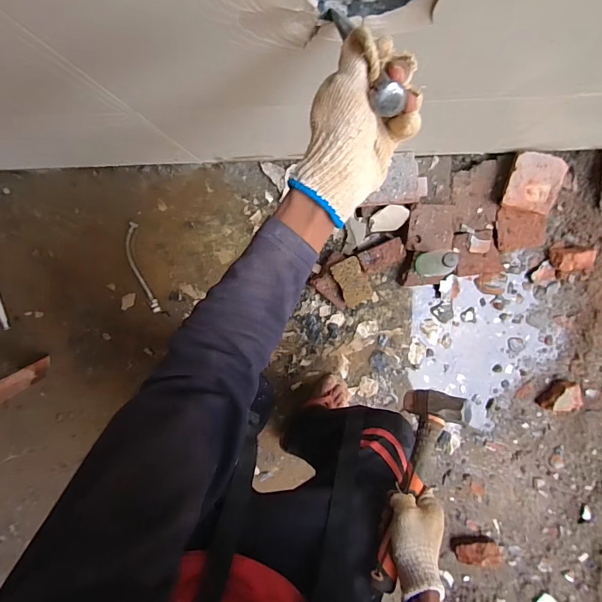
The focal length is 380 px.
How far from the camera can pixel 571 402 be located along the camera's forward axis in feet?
3.028

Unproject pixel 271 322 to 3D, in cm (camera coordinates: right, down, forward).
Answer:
(-2.5, 1.8, 32.4)

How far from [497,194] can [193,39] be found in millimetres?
728

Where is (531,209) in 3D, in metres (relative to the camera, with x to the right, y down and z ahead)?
(0.498, -0.197, 0.824)

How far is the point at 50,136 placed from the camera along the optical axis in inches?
27.72

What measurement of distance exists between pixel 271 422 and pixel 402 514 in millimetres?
560

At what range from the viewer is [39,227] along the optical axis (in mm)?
981

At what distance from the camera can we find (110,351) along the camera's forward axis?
3.356 ft

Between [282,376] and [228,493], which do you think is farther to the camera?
[282,376]

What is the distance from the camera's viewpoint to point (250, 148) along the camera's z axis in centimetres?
81.5

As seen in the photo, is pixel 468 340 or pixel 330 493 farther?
pixel 468 340

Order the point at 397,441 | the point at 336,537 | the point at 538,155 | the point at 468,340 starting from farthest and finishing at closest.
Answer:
the point at 468,340 → the point at 538,155 → the point at 397,441 → the point at 336,537

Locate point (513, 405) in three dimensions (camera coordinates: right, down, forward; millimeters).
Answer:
(543, 267, 974)

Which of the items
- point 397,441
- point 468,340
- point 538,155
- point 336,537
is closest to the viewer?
point 336,537

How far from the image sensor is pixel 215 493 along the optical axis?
318 mm

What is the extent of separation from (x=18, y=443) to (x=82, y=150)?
32.09 inches

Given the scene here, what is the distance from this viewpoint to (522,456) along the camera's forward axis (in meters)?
0.985

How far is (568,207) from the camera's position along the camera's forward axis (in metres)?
0.913

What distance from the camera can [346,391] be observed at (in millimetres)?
992

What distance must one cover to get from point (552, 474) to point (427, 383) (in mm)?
397

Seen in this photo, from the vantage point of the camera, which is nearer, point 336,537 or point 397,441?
point 336,537

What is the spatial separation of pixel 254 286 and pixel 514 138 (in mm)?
732

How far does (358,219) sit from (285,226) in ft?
2.105
